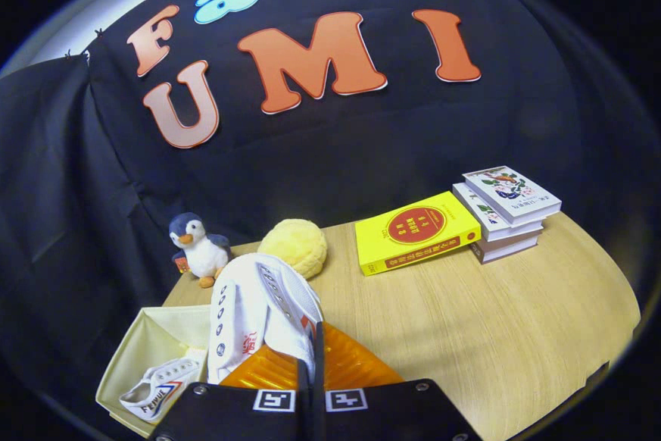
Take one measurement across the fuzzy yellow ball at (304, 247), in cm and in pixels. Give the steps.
Physical size ≈ 13.6 cm
Edges: (272, 229), (325, 260)
Size in pixels = √((325 − 272)² + (260 − 229)²) = 61 px
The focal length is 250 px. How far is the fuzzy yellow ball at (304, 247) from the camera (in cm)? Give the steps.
Distance from the camera = focal length × physical size ÷ size in pixels = 250 × 13.6 ÷ 61 = 55.7 cm
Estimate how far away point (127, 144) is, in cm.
75.2
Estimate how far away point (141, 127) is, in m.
0.708
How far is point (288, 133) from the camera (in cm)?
66.6
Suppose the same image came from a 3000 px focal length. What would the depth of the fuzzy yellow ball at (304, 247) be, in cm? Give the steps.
Distance from the camera = focal length × physical size ÷ size in pixels = 3000 × 13.6 ÷ 61 = 668.9 cm
